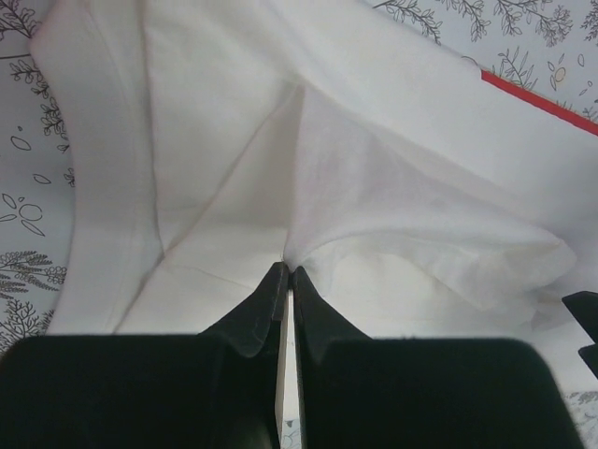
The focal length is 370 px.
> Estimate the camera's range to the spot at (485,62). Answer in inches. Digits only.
7.2
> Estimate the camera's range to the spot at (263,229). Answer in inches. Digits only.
7.4
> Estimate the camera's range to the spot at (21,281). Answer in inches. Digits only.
6.5
